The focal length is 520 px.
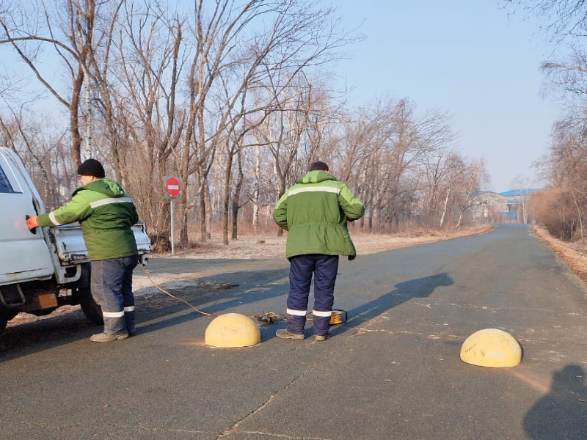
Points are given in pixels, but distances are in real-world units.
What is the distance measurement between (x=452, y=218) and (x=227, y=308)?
208ft

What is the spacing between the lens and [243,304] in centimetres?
832

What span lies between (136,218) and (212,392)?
9.26 ft

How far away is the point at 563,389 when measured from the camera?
4.29 meters

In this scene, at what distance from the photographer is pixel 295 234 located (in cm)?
585

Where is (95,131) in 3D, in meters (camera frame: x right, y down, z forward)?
(-11.08, -4.96, 28.94)

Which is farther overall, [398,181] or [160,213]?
[398,181]

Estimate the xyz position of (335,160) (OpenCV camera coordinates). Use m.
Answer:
(3.40, -4.82, 41.62)

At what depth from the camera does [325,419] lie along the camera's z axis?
3.58 metres

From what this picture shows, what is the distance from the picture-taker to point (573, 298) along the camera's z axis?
9.37m

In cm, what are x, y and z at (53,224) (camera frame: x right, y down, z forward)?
(-242, 4, 521)

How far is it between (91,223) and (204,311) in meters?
2.56

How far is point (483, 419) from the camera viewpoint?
3.62 m

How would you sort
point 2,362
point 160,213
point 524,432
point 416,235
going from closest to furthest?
point 524,432, point 2,362, point 160,213, point 416,235

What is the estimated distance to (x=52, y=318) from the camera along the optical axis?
24.0ft

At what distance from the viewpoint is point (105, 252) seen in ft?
18.5

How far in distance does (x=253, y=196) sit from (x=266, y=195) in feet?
16.3

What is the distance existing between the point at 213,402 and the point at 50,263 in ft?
8.68

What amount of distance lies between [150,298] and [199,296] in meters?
0.82

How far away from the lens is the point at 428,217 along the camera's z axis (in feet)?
185

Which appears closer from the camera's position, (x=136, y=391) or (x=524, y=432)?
(x=524, y=432)

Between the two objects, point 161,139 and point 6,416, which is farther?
point 161,139

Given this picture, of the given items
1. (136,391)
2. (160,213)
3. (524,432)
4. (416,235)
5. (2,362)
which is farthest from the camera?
(416,235)
